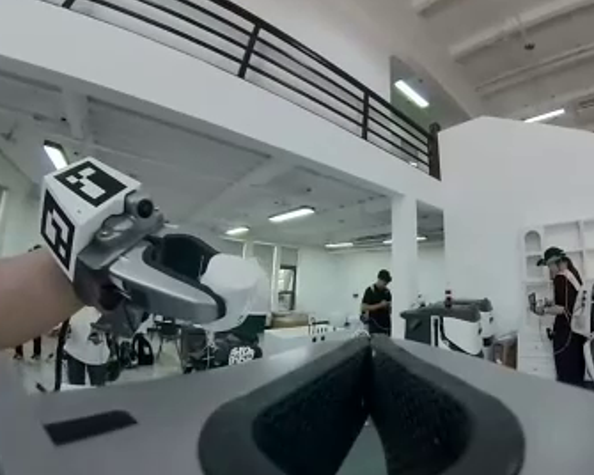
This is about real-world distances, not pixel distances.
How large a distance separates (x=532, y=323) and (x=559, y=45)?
592.7cm

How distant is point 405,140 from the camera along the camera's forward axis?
10.808ft

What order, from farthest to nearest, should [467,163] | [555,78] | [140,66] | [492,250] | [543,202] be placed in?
[555,78] > [467,163] > [492,250] > [543,202] > [140,66]

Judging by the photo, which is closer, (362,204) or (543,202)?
(543,202)

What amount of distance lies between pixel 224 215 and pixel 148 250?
570.5 cm

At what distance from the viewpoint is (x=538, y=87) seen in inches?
167.99

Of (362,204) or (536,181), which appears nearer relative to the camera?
(536,181)

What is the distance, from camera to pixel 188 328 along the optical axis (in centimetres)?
423.3

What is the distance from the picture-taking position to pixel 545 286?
2.077 m

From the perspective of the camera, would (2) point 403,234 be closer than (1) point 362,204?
Yes

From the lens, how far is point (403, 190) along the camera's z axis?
294.1 cm

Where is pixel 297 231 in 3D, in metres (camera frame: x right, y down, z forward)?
(-0.006, -0.146, 6.605)

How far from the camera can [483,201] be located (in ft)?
9.429

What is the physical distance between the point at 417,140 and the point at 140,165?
3928 mm

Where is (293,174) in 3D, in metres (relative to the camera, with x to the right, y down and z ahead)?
(-0.059, -0.771, 3.296)

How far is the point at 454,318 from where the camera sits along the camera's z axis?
6.503ft

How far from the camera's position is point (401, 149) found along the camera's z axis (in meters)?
3.259

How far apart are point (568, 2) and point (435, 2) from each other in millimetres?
2614

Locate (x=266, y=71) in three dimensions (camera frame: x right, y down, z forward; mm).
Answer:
(-362, -1582, 2371)

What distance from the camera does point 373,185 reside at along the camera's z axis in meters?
2.792

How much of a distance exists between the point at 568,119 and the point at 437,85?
4.658 m

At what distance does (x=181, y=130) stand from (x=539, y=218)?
3.902 metres

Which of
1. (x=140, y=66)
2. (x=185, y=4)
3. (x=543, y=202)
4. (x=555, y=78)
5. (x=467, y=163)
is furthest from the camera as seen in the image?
(x=555, y=78)
